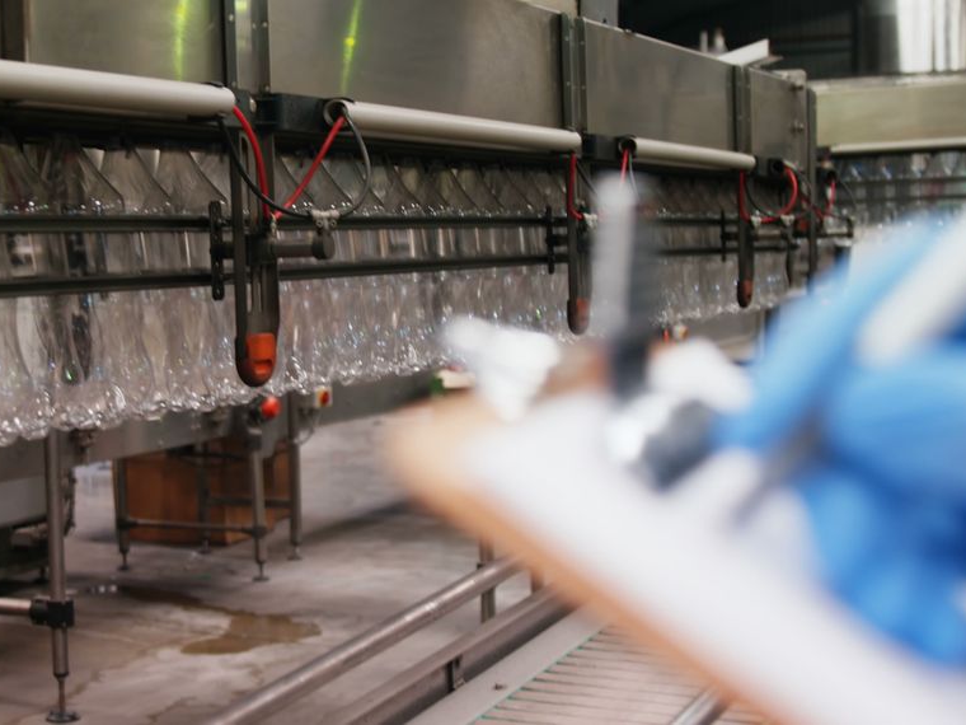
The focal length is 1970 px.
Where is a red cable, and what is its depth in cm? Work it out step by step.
Position in the image: (256, 153)
Edge pixels: (238, 106), (268, 210)
Apparent size = sqrt((268 - 238)^2 + (210 - 106)^2) = 108 px
Actual size ≈ 12.0 cm
Distance from the camera = focal length * actual size / apparent size = 1970 * 12.0 / 108 = 218.9 cm
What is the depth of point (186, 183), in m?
2.243
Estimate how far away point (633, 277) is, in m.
1.227
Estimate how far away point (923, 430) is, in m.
1.144
